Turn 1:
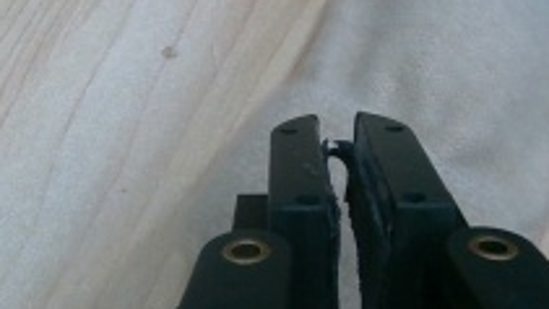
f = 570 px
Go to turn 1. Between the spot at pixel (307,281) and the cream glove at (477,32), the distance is 8.4cm.
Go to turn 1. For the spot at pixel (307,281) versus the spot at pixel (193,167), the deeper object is the spot at pixel (193,167).
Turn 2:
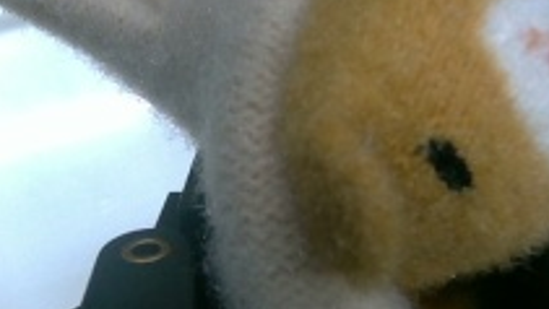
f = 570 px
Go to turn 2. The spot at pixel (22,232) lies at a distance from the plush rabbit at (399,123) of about 24.5cm.
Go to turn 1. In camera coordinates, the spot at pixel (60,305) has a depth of 13.4cm.
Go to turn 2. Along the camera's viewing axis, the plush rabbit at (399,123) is 6.7cm out.
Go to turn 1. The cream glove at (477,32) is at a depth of 13.5cm.
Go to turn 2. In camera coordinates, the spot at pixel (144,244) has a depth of 8.1cm.
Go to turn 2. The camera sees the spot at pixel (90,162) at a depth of 28.1cm.
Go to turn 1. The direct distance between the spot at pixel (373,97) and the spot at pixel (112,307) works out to 8.0cm.
